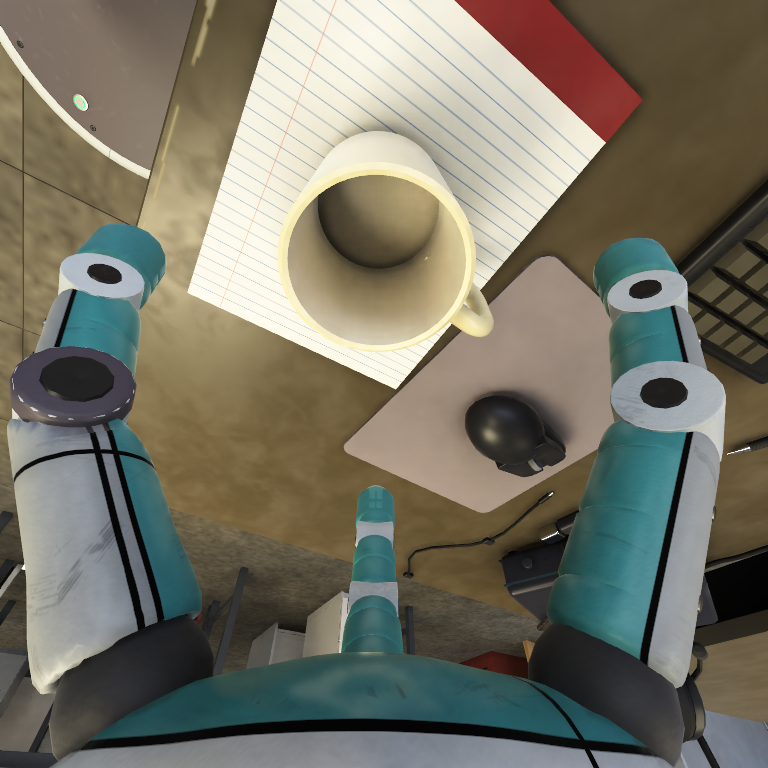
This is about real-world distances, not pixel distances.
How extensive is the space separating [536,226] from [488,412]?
0.144 meters

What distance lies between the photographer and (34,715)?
3.461m

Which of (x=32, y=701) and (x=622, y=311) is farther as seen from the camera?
(x=32, y=701)

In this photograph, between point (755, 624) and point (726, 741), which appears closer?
point (755, 624)

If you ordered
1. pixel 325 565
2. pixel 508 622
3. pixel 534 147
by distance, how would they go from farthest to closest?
1. pixel 508 622
2. pixel 325 565
3. pixel 534 147

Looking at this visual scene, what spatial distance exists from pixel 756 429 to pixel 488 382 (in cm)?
27.4

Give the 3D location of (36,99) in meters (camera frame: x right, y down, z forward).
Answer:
(-0.720, -0.589, 0.793)

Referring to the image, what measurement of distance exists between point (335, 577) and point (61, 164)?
7.423 ft

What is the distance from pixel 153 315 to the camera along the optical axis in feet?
0.922

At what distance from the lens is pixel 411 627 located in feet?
8.310

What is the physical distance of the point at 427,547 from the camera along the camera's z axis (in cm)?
51.4

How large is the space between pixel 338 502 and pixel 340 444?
4.09 inches

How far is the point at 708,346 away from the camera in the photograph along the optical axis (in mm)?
284

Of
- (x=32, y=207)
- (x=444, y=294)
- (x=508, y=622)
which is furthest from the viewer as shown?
(x=508, y=622)

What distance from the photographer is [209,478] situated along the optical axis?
0.413 metres

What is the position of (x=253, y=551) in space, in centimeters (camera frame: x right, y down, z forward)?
(-71.6, 92.0, 210.4)

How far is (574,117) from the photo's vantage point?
0.651 feet

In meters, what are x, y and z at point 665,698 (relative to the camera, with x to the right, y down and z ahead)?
(0.030, 0.033, 0.041)

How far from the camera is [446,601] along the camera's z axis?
2.584m

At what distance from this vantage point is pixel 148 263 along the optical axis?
0.282 ft

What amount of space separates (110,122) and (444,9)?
0.696 meters

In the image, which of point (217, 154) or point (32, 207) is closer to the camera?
point (217, 154)

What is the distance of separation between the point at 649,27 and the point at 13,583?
354.9cm
